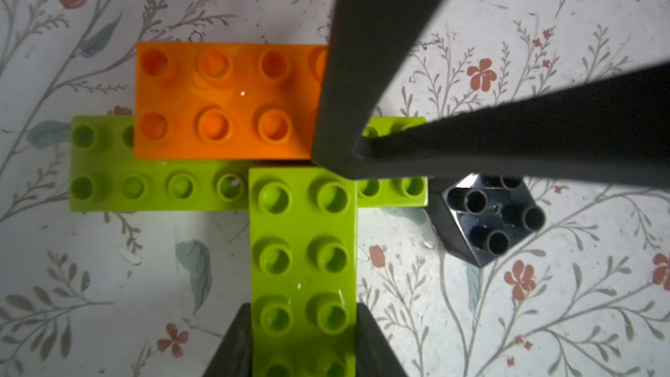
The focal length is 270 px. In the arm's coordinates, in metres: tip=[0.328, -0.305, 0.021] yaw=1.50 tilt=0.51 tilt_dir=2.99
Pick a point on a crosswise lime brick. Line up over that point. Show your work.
Crosswise lime brick: at (302, 252)
Going straight down, the gripper lands at: (308, 316)
Offset right in the image: about -0.002 m
Offset up in the image: about 0.026 m
Image right, in the arm's axes = (cos(yaw), sin(yaw)) = (cos(1.50), sin(1.50)) = (0.071, 0.997)
Image up, in the arm's axes = (-sin(yaw), cos(yaw)) = (-0.997, 0.071)
Move = offset right * image right + offset up * image up = -0.002 * (0.071, 0.997) + 0.026 * (-0.997, 0.071) = (-0.026, 0.000) m
Target = tip + move = (0.328, -0.305) + (-0.026, 0.000) = (0.302, -0.305) m
Length of the move = sqrt((-0.026)^2 + 0.000^2) = 0.026 m
Lined up already (within 0.02 m)? 0.026 >= 0.02, so no
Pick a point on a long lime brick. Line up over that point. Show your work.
Long lime brick: at (159, 186)
Going straight down, the gripper lands at: (308, 316)
Offset right in the image: about -0.047 m
Offset up in the image: about 0.044 m
Image right, in the arm's axes = (cos(yaw), sin(yaw)) = (cos(1.50), sin(1.50)) = (0.071, 0.997)
Image up, in the arm's axes = (-sin(yaw), cos(yaw)) = (-0.997, 0.071)
Move = offset right * image right + offset up * image up = -0.047 * (0.071, 0.997) + 0.044 * (-0.997, 0.071) = (-0.047, -0.044) m
Target = tip + move = (0.328, -0.305) + (-0.047, -0.044) = (0.281, -0.349) m
Length of the move = sqrt((-0.047)^2 + (-0.044)^2) = 0.064 m
Lined up already (within 0.02 m)? 0.064 >= 0.02, so no
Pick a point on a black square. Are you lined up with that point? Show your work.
Black square: at (490, 213)
Going straight down, the gripper lands at: (308, 316)
Offset right in the image: about 0.068 m
Offset up in the image: about 0.034 m
Image right, in the arm's axes = (cos(yaw), sin(yaw)) = (cos(1.50), sin(1.50)) = (0.071, 0.997)
Image up, in the arm's axes = (-sin(yaw), cos(yaw)) = (-0.997, 0.071)
Move = offset right * image right + offset up * image up = 0.068 * (0.071, 0.997) + 0.034 * (-0.997, 0.071) = (-0.029, 0.070) m
Target = tip + move = (0.328, -0.305) + (-0.029, 0.070) = (0.299, -0.235) m
Length of the move = sqrt((-0.029)^2 + 0.070^2) = 0.076 m
Lined up (within 0.02 m)? 0.076 >= 0.02, so no
